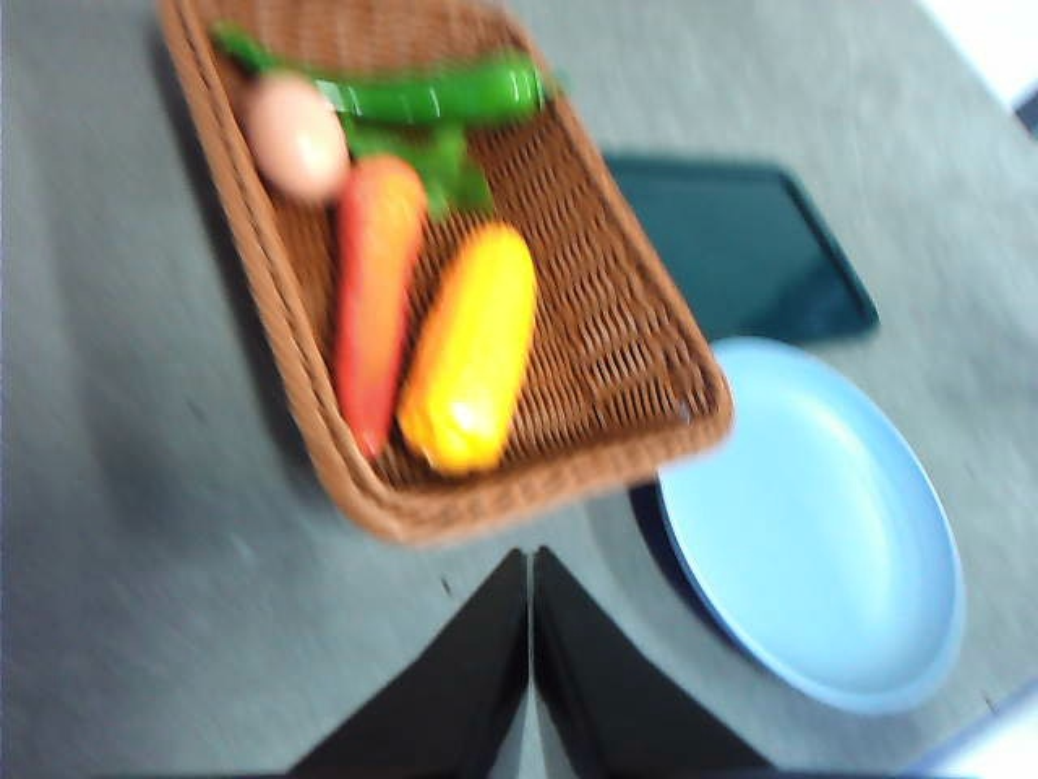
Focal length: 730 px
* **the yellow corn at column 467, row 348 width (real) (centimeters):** 5.0
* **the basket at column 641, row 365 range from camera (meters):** 0.368
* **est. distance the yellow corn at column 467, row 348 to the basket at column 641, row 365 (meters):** 0.104
